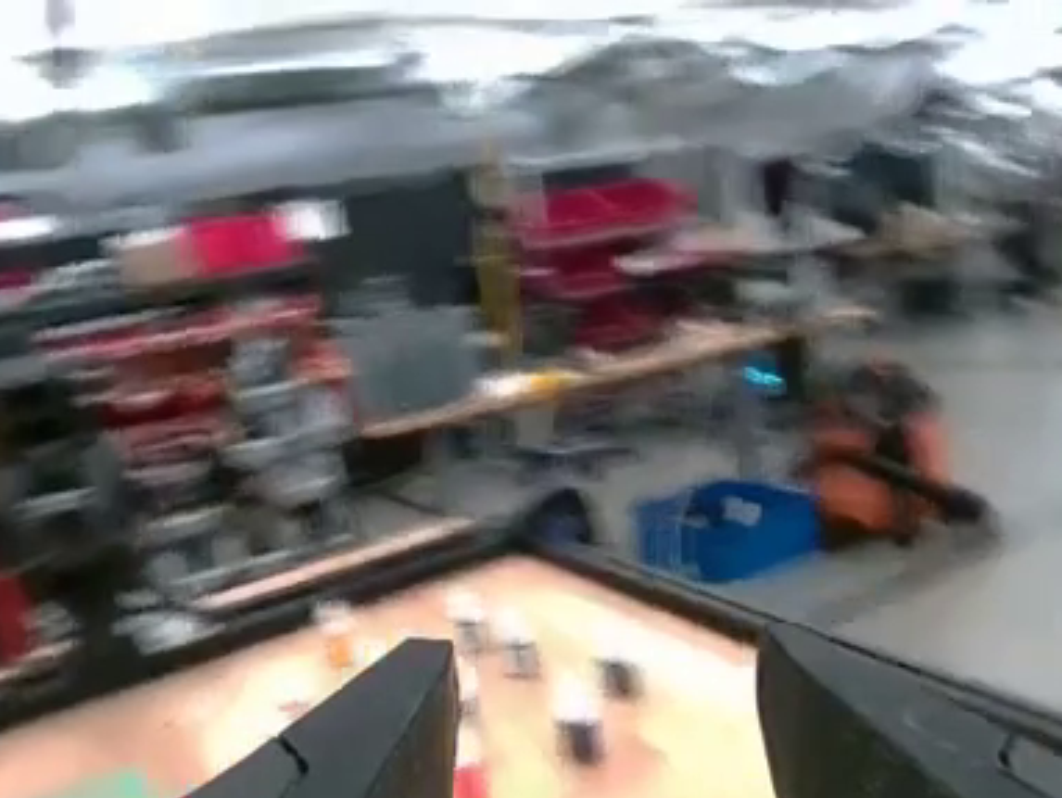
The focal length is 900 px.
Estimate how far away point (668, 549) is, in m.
2.911
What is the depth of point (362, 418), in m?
2.439
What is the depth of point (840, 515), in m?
2.949
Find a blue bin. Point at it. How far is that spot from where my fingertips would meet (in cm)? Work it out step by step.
Where the fingertips would meet: pixel (612, 658), depth ≈ 10.9 cm
Blue bin: pixel (732, 526), depth ≈ 282.4 cm
Forward = object depth − fingertip depth = 282.4 − 10.9 = 271.5 cm
Right of the fingertips ≈ 64.3 cm
Down from the fingertips ≈ 4.9 cm
Straight-line distance = √(forward² + right² + down²) = √(271.5² + 64.3² + 4.9²) = 279.1 cm
